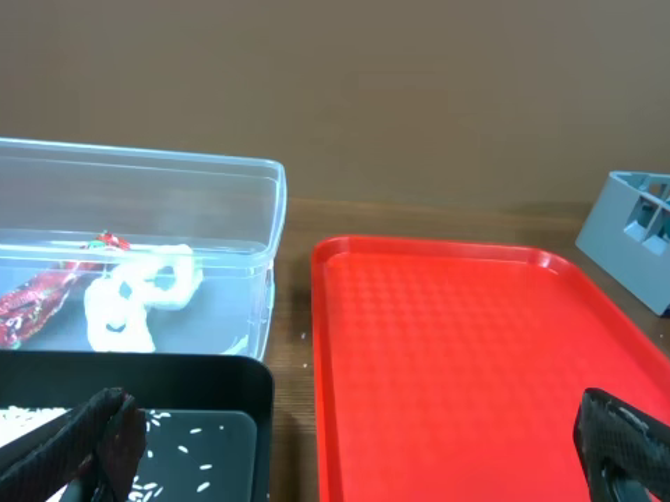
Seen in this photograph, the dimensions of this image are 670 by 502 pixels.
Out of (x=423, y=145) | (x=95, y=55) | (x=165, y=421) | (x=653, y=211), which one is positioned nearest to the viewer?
(x=165, y=421)

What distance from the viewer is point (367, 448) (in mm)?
285

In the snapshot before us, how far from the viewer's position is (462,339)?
0.387 m

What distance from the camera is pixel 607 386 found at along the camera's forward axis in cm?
35.2

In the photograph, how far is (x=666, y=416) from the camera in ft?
1.082

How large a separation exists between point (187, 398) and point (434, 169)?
0.442 meters

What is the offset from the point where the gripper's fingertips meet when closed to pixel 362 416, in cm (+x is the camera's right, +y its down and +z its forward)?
(1.5, 7.8, 21.1)

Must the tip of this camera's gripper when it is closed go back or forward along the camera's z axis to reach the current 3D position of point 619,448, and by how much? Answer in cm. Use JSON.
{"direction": "back", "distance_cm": 1.9}

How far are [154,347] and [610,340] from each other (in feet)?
1.286

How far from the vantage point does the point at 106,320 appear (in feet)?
1.098

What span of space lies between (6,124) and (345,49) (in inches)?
15.86

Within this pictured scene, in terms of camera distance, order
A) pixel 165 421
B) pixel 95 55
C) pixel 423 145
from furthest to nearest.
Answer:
1. pixel 423 145
2. pixel 95 55
3. pixel 165 421

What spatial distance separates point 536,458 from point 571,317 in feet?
0.615

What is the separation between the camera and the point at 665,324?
0.438 metres

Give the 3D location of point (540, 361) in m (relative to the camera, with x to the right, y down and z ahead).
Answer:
(0.173, 0.093, 0.371)

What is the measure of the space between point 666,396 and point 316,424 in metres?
0.286

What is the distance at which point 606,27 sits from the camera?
0.533 meters

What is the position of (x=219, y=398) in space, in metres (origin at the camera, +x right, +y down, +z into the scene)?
(-0.074, 0.095, 0.296)

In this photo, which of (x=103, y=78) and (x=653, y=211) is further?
(x=103, y=78)

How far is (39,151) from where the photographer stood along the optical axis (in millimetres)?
404

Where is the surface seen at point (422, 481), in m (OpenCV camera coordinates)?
(0.053, 0.139, 0.268)

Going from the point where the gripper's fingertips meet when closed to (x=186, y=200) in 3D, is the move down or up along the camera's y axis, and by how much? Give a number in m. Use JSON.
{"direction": "up", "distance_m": 0.083}

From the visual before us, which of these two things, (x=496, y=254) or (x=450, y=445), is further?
(x=496, y=254)

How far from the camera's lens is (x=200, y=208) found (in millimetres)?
446

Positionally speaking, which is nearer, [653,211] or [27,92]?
[653,211]

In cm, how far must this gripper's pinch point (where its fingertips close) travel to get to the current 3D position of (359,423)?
22.3

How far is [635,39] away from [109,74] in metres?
0.634
